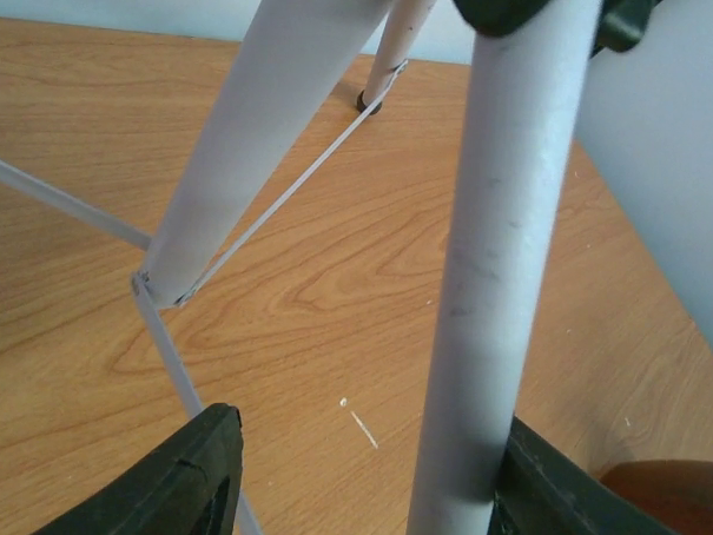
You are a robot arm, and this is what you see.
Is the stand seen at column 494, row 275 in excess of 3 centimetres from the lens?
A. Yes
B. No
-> A. Yes
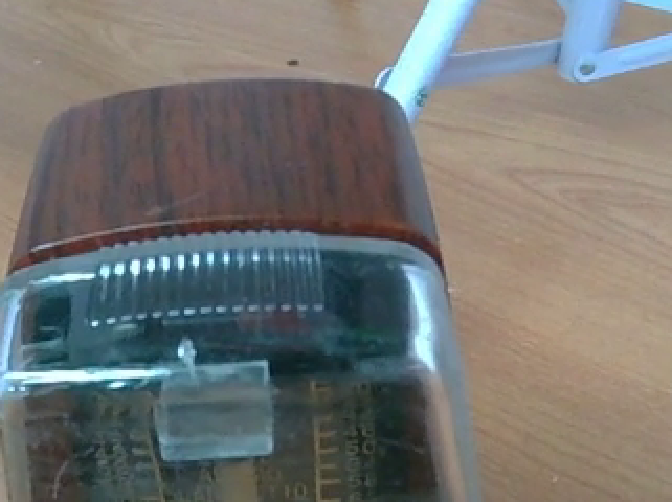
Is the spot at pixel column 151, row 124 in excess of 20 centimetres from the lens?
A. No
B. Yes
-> A. No
